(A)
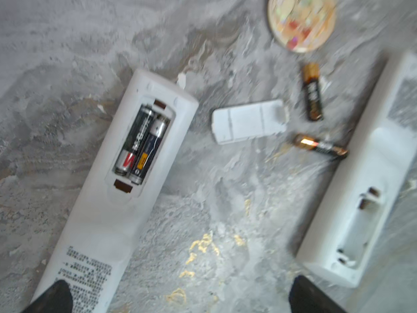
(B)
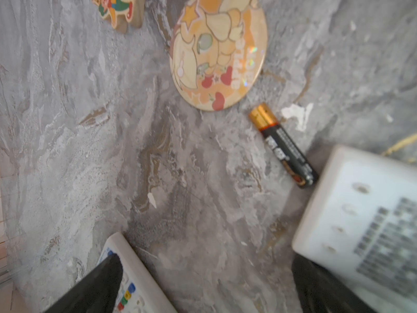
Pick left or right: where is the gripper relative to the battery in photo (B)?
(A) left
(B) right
A
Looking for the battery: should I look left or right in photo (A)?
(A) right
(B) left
B
